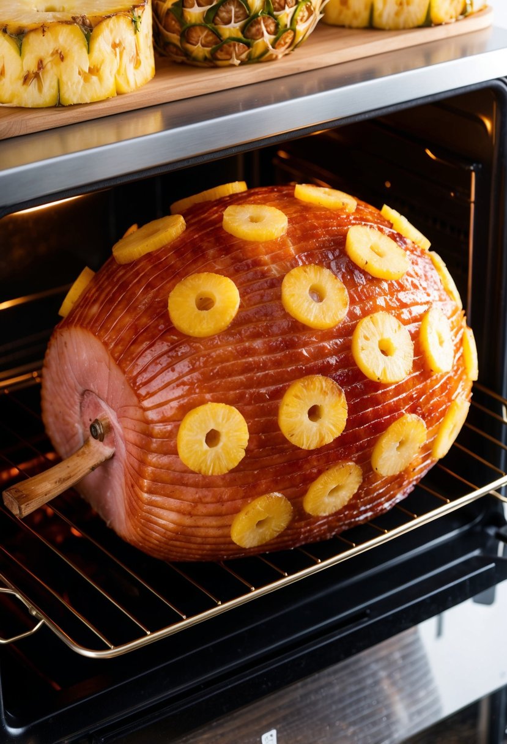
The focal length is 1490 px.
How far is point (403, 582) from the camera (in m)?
1.30
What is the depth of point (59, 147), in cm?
102.2
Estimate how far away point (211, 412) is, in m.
1.13
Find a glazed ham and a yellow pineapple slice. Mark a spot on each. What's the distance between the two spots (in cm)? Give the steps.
Glazed ham: at (262, 377), depth ≈ 115.3 cm
Yellow pineapple slice: at (208, 196), depth ≈ 127.7 cm
Difference across the image ≈ 16.2 cm
Depth difference = 127.7 - 115.3 = 12.4 cm
Straight-line distance = √(difference across the image² + depth difference²) = √(16.2² + 12.4²) = 20.4 cm
